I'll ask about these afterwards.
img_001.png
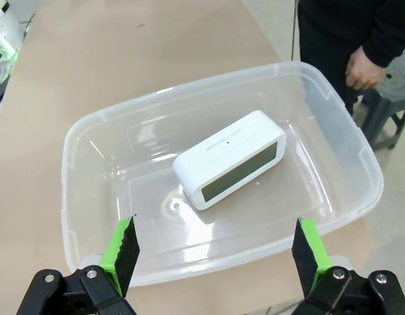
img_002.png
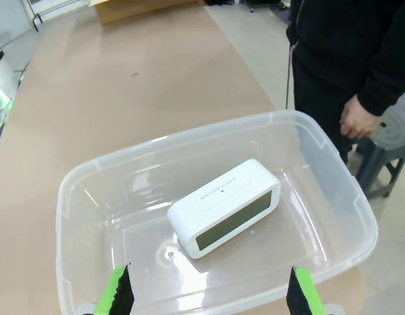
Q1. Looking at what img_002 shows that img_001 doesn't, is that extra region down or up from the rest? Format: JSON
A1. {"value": "up"}

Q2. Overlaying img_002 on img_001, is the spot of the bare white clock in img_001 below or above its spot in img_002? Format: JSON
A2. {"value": "above"}

